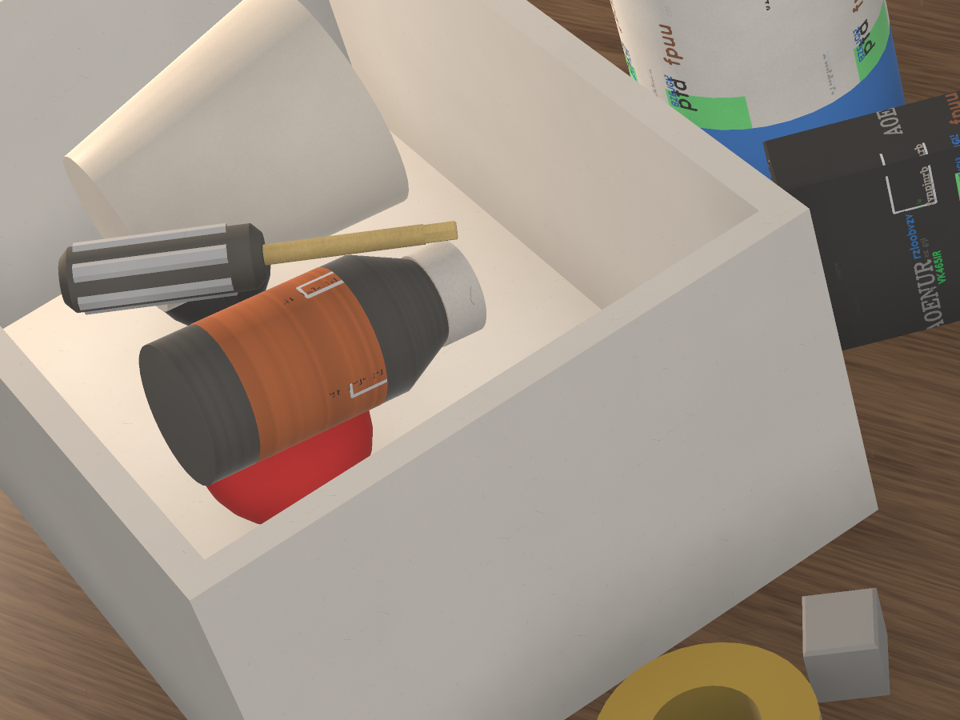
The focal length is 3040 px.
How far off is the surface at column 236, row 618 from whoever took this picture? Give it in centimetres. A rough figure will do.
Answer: approx. 79 cm
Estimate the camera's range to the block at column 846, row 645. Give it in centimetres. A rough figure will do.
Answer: approx. 84 cm
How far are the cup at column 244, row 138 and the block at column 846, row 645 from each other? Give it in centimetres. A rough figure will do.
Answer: approx. 25 cm
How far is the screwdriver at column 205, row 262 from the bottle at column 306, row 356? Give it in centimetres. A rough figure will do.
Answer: approx. 5 cm
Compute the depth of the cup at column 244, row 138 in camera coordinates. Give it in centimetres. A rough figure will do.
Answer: approx. 95 cm
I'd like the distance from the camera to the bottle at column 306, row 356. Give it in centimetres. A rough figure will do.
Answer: approx. 88 cm
